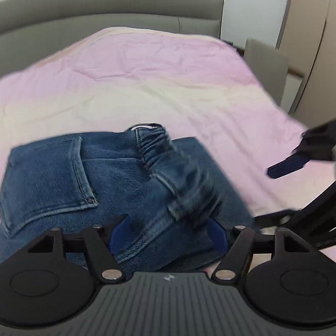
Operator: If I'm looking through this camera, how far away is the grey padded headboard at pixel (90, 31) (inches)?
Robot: 28.6 inches
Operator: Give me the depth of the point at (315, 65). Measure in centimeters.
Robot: 101.0 centimeters
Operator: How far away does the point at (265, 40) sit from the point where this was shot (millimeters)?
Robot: 1319 millimeters
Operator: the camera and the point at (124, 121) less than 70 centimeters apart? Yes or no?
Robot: Yes
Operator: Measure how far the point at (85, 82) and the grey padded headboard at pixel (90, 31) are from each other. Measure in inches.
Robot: 19.2 inches
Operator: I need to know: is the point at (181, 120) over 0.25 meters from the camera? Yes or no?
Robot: Yes
